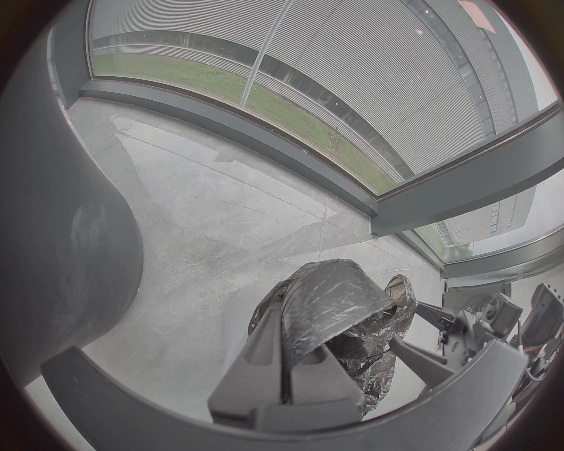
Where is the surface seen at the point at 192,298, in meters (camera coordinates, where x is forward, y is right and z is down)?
(0.276, -0.192, 0.152)

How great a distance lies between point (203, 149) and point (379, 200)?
696mm

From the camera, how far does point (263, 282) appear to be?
1.167 ft

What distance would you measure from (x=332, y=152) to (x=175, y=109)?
524 millimetres

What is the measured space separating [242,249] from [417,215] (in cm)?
58.6

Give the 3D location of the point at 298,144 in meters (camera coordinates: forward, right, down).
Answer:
(0.463, 0.052, -0.274)

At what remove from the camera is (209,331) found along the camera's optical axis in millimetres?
271

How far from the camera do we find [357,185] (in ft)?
1.825

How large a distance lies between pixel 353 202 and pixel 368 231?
0.149 metres

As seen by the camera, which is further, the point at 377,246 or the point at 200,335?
the point at 377,246

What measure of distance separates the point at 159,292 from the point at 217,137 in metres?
0.435

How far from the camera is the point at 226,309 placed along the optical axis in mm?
302

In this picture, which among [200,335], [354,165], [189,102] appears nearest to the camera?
[200,335]

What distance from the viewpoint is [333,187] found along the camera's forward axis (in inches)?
20.24

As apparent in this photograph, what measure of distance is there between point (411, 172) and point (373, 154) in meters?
0.180

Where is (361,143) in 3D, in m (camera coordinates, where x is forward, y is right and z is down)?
(0.425, 0.258, -0.272)

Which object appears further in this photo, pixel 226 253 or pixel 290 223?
pixel 290 223

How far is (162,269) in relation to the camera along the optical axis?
0.263 m

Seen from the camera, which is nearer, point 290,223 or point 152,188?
point 152,188

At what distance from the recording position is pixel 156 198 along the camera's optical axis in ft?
0.941

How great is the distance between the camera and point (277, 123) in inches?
16.83

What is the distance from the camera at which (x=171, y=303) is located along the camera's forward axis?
25.3cm

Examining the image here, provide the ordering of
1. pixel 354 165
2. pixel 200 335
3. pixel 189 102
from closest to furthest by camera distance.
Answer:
pixel 200 335 → pixel 189 102 → pixel 354 165
